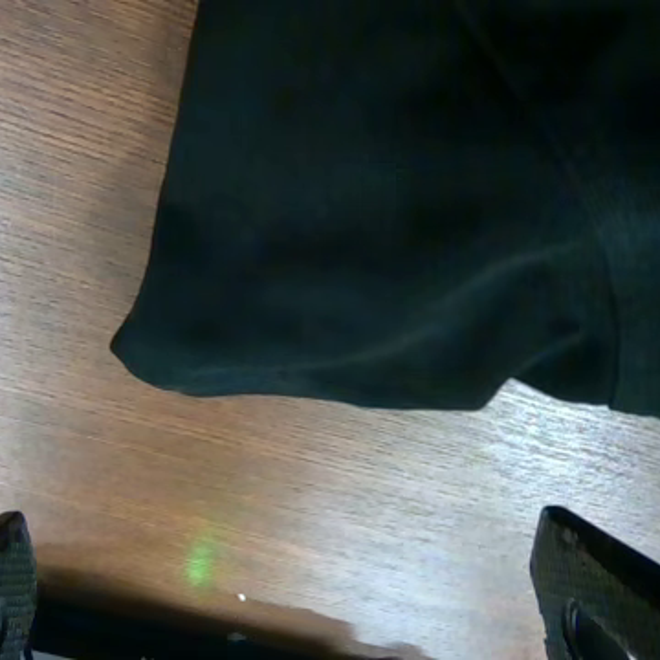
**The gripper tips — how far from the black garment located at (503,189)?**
0.079 meters

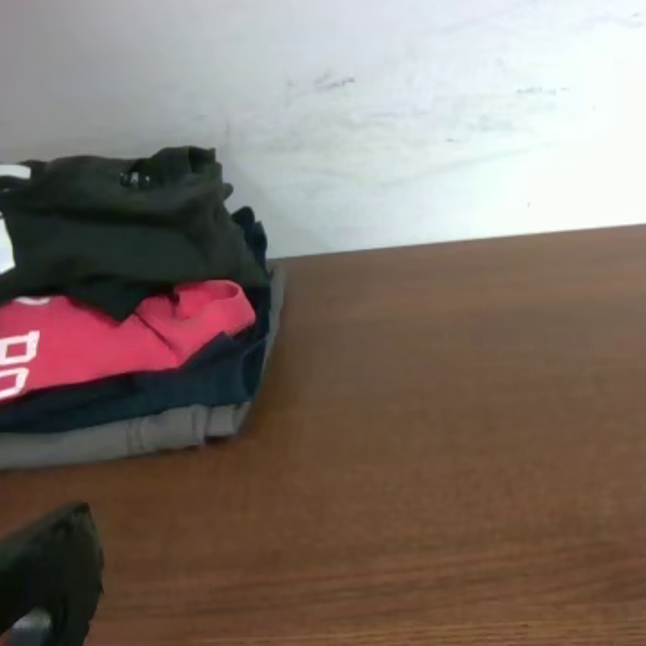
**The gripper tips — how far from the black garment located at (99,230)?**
0.352 meters

